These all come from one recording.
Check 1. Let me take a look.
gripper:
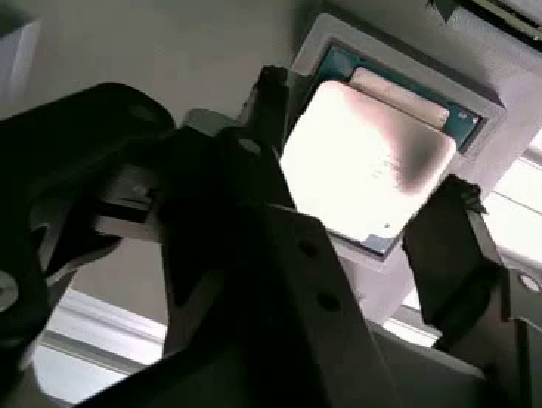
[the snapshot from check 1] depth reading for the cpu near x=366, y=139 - 0.159 m.
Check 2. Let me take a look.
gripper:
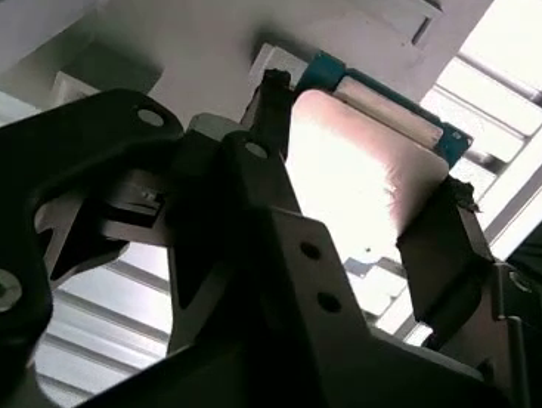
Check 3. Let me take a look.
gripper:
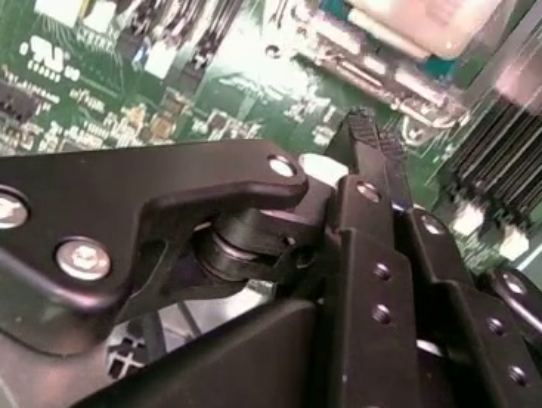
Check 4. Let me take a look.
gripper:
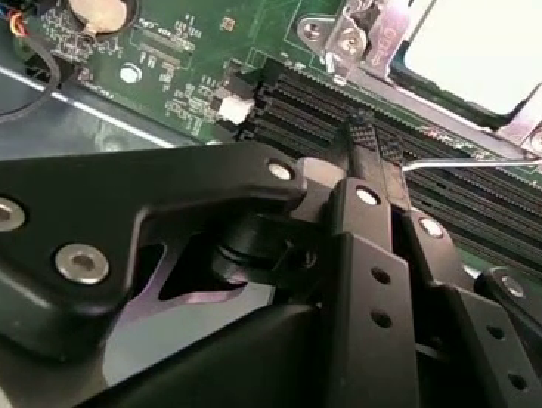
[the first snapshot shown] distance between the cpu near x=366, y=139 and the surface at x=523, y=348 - 0.081 m.
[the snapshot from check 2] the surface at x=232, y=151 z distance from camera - 0.106 m.
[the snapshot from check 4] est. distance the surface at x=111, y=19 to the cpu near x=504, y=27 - 0.123 m.
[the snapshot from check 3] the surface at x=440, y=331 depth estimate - 0.096 m.
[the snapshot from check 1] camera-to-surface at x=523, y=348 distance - 0.090 m.
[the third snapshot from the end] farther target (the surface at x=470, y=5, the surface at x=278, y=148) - The surface at x=470, y=5.
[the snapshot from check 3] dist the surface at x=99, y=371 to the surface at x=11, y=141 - 0.172 m.
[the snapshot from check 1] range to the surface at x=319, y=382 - 0.066 m.
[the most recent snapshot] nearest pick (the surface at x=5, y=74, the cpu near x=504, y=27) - The cpu near x=504, y=27.
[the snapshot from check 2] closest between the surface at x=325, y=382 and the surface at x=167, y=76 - The surface at x=325, y=382.
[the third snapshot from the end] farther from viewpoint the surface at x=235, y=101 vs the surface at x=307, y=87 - The surface at x=235, y=101.
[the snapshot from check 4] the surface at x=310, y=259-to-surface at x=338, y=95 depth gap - 0.082 m.
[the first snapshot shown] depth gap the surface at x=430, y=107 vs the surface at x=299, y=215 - 0.060 m.
